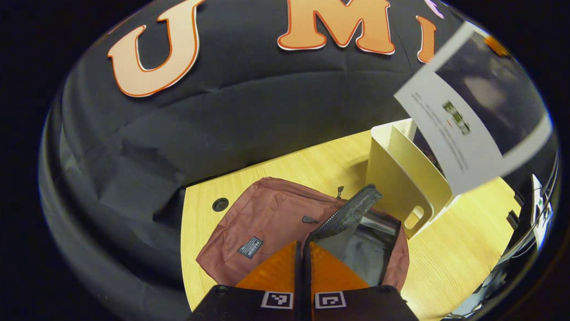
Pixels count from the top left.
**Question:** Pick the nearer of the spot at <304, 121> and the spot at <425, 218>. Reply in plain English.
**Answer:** I'd say the spot at <425, 218>.

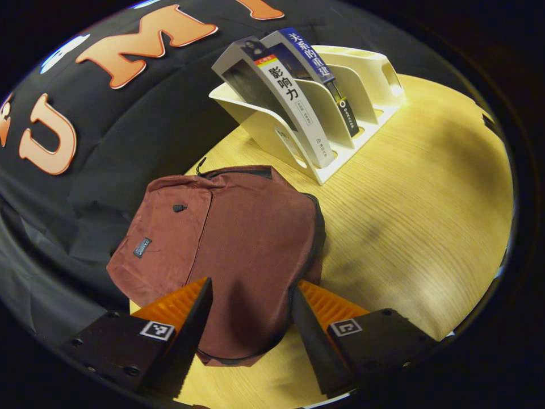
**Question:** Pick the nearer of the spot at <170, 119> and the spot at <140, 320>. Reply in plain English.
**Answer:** I'd say the spot at <140, 320>.

